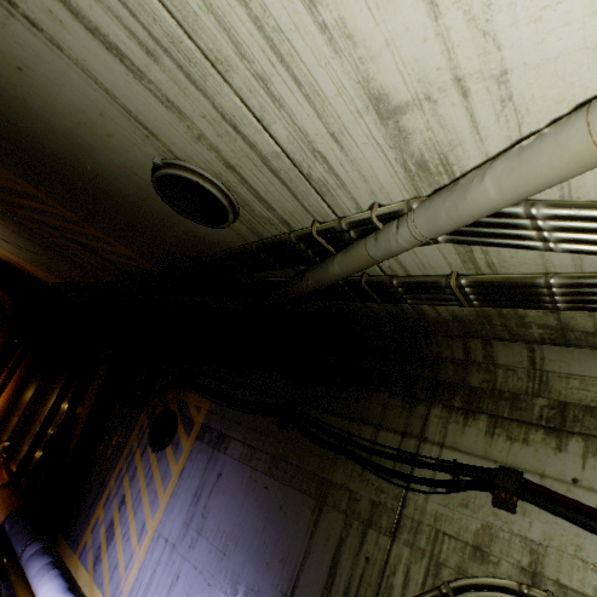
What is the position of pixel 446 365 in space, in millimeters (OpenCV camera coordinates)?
(1752, 813, 4633)

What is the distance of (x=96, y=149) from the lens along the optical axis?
353cm

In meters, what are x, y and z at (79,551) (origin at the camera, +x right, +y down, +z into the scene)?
(-4.29, 4.96, 7.02)

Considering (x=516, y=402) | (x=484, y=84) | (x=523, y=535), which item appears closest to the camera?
(x=484, y=84)

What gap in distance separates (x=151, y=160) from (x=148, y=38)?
121 centimetres

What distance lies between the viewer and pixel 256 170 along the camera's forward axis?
2.98 m

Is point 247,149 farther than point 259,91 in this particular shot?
Yes

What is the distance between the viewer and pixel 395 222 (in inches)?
104

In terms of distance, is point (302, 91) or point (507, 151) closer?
point (507, 151)

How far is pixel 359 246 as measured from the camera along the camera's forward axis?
3.02 m

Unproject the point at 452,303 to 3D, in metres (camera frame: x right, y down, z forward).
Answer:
(1.36, 0.06, 3.50)

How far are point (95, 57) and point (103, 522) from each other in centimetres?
779

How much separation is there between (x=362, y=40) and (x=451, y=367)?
3.70m

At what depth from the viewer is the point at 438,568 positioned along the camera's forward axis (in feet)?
12.0

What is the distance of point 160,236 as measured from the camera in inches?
192

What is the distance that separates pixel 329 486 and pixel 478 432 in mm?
1908

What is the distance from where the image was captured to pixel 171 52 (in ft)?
7.53

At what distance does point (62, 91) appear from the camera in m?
2.96

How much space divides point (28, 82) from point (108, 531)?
728 centimetres

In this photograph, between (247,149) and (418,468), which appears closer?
(247,149)

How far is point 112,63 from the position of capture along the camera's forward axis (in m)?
2.53

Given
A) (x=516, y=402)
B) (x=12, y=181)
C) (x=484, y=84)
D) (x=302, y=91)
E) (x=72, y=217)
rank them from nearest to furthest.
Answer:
(x=484, y=84) → (x=302, y=91) → (x=516, y=402) → (x=12, y=181) → (x=72, y=217)

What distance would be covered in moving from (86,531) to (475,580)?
7.28 meters
